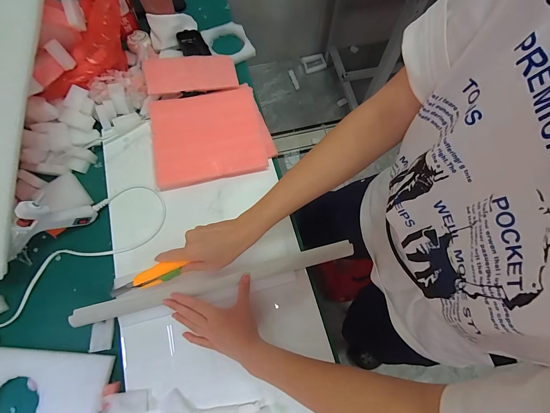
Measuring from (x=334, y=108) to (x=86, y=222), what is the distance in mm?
1278

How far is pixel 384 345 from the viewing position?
2.569 ft

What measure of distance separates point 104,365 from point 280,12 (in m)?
1.365

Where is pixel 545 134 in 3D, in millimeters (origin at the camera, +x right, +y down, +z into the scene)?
(167, -44, 170)

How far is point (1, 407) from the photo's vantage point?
392 millimetres

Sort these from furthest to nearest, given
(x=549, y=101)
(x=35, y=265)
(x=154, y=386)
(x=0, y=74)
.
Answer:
(x=0, y=74), (x=35, y=265), (x=154, y=386), (x=549, y=101)

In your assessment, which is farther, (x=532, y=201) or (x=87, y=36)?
(x=87, y=36)

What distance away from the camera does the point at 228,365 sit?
432mm

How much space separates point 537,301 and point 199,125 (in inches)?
19.54

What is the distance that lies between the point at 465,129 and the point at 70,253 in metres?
0.557

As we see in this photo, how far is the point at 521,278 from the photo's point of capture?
0.183m

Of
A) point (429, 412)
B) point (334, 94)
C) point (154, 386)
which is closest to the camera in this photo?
point (429, 412)

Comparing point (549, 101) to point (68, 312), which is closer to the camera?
point (549, 101)

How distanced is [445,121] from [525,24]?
83 millimetres

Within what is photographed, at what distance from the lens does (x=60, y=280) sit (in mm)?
450

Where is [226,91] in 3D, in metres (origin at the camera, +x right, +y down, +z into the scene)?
(-0.096, -0.228, 0.547)

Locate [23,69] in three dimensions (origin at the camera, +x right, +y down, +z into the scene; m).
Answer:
(-0.463, -0.252, 0.512)

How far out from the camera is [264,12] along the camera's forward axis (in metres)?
1.173

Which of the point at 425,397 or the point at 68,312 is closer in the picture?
the point at 425,397

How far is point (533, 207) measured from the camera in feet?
0.599

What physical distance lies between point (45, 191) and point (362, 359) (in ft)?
3.482

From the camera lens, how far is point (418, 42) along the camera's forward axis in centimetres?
23.6

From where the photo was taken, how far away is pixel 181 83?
20.86 inches
